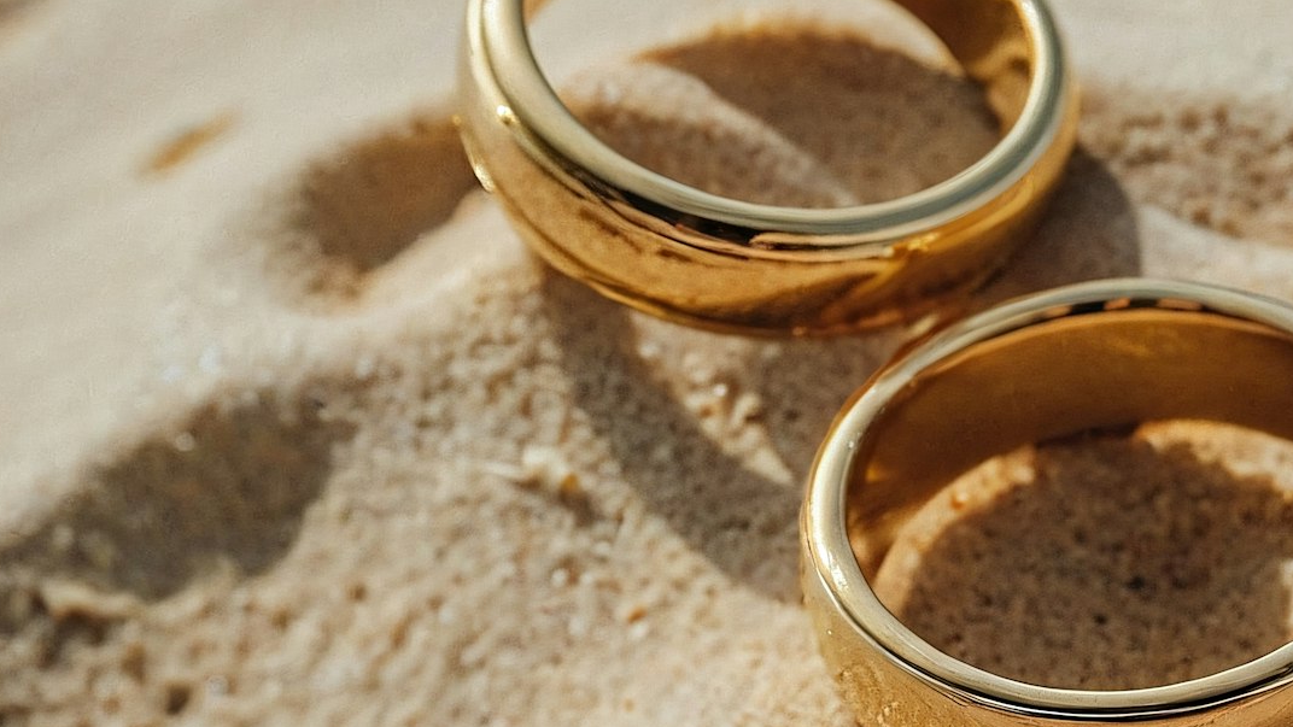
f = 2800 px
the second gold ring seen at <732, 233> depth (from camera) (meters): 0.094
